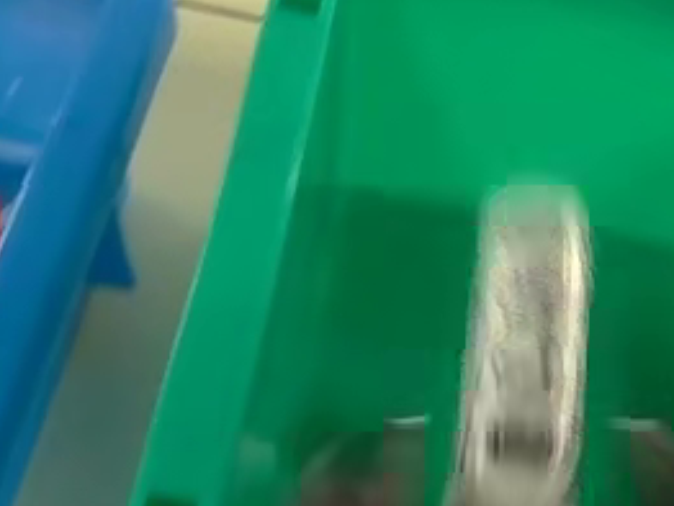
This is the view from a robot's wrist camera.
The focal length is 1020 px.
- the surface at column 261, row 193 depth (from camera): 0.150 m.
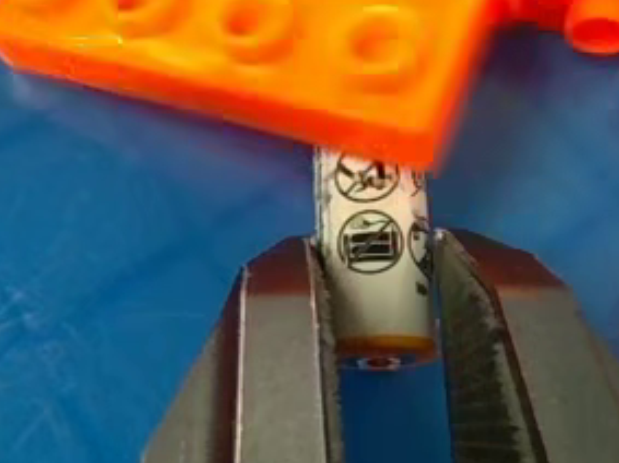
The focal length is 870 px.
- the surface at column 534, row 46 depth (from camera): 0.128 m.
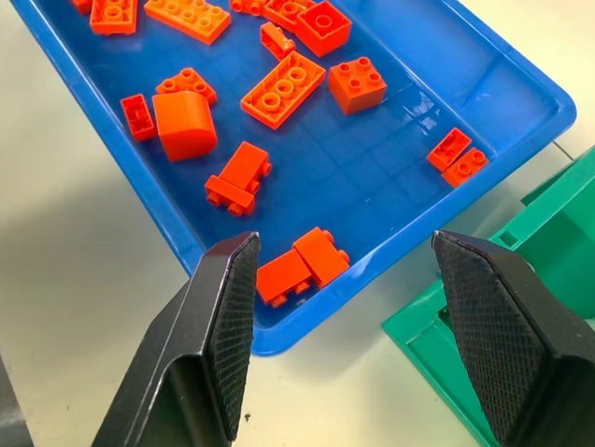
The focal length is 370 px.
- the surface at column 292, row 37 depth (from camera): 0.290 m.
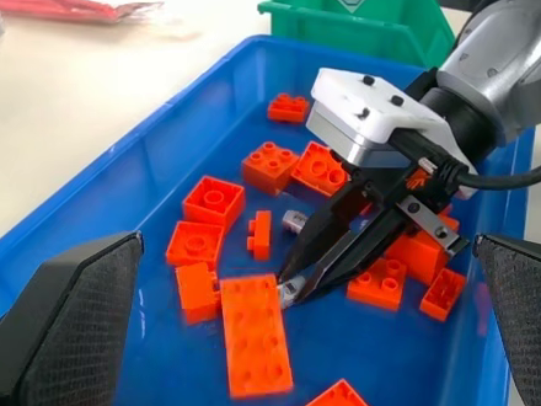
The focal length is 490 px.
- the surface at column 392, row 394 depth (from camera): 0.225 m.
